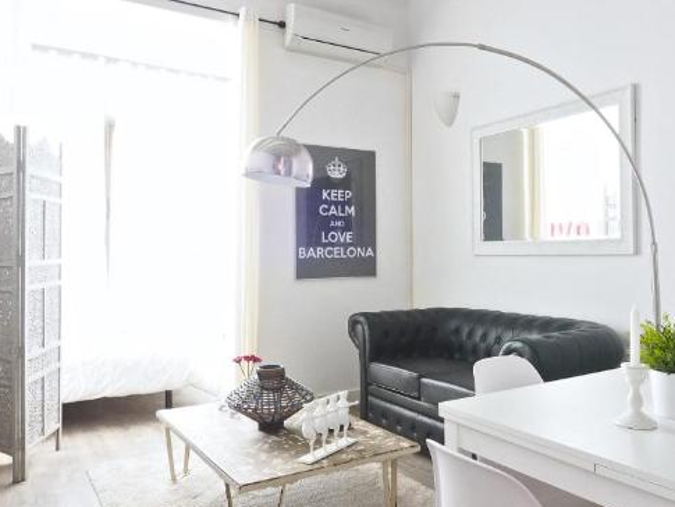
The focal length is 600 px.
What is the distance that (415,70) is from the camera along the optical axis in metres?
5.17

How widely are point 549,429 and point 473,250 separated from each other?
3.05 m

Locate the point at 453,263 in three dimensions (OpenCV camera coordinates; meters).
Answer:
(0.93, 0.08, 4.71)

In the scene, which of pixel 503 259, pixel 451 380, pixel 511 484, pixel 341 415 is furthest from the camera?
pixel 503 259

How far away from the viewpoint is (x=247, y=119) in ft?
14.7

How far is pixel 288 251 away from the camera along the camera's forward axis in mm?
4730

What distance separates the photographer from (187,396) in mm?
5069

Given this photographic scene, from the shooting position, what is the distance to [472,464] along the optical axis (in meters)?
1.11

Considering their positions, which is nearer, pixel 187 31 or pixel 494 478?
pixel 494 478

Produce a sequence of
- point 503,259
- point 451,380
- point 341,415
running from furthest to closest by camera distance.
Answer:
point 503,259 > point 451,380 > point 341,415

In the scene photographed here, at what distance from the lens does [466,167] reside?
455cm

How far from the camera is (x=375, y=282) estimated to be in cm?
507

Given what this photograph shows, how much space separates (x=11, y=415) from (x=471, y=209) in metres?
3.24

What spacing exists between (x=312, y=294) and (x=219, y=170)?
1212mm

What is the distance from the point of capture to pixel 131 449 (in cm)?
381

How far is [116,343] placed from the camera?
4568 millimetres

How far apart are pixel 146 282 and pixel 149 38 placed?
6.51ft

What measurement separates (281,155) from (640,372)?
180 centimetres

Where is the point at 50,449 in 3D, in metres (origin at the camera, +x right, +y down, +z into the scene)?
(-1.79, 1.23, 3.88)

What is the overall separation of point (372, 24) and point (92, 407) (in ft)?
12.6

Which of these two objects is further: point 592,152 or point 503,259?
point 503,259

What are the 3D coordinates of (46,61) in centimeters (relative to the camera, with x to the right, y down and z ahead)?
(-215, -143, 461)

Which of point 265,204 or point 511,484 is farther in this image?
point 265,204
